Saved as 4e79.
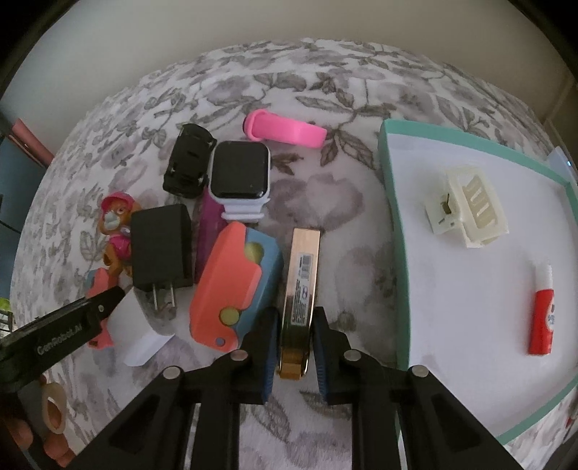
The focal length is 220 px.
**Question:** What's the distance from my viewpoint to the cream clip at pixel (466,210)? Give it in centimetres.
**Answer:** Its depth is about 10.1 cm.

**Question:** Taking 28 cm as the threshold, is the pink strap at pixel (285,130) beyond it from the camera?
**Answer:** no

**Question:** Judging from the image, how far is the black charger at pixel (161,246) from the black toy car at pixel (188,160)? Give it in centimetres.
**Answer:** Around 7.5 cm, point to point.

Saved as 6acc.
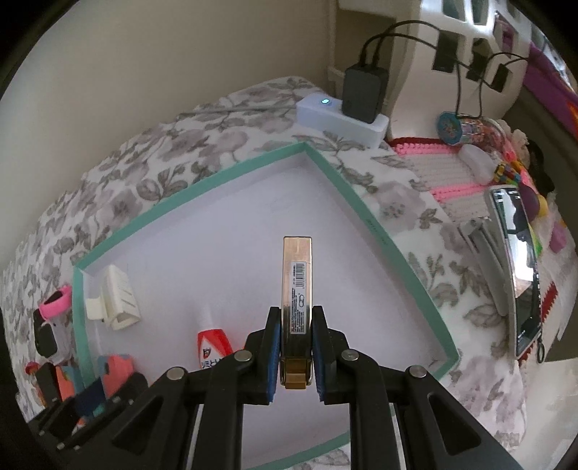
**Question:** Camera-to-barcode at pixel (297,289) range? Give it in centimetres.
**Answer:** Estimated at 11.4 cm.

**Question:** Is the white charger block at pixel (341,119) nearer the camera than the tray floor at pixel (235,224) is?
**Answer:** no

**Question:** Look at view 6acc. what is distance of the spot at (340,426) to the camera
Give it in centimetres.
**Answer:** Depth: 12.4 cm.

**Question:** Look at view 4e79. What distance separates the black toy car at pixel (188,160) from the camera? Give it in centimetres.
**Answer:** Looks like 14.9 cm.

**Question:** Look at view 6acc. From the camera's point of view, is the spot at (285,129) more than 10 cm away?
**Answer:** yes

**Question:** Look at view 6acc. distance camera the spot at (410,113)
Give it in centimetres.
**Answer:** 22.9 cm or so.

